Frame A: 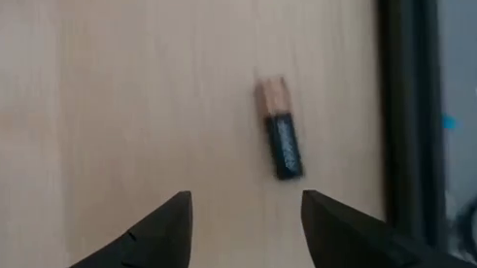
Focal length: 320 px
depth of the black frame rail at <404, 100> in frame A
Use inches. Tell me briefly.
Approximately 6 in.
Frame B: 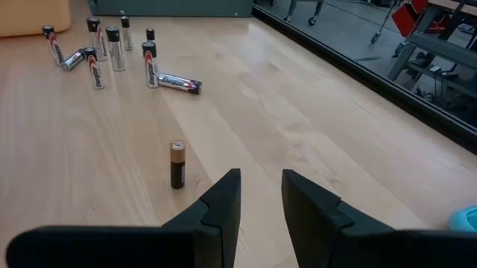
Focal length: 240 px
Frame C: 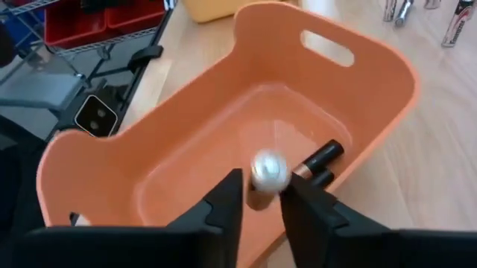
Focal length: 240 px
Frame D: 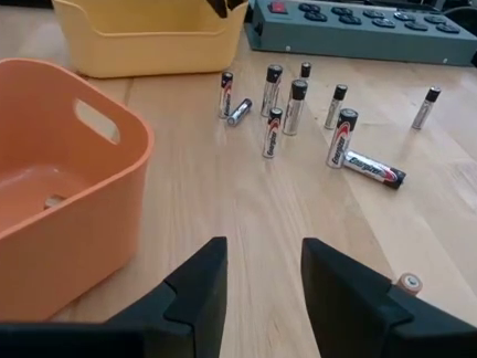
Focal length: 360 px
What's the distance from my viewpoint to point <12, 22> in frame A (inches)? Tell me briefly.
About 6 in.
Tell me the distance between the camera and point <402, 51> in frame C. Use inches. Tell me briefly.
Roughly 9 in.
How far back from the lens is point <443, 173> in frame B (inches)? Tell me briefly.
Approximately 10 in.
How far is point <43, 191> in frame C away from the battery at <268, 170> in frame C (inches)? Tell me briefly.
Approximately 5 in.
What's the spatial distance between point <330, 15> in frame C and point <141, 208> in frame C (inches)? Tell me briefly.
About 12 in, straight-line.
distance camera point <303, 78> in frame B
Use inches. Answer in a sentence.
It's 14 in away.
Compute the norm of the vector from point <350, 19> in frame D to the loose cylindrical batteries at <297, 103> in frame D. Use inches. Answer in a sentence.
They're about 11 in apart.
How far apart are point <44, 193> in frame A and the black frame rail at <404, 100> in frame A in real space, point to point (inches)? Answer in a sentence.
That's roughly 7 in.
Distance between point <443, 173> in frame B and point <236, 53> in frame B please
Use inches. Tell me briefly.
Estimated: 12 in.
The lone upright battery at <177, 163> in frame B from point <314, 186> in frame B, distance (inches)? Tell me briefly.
About 4 in.
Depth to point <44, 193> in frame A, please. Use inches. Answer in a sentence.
I'd estimate 5 in.
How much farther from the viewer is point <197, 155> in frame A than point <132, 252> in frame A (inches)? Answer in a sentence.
Point <197, 155> in frame A is 3 in farther back.
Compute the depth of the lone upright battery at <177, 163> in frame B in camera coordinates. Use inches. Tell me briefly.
7 in, roughly.
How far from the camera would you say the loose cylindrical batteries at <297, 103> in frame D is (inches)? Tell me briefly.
Somewhere near 13 in.
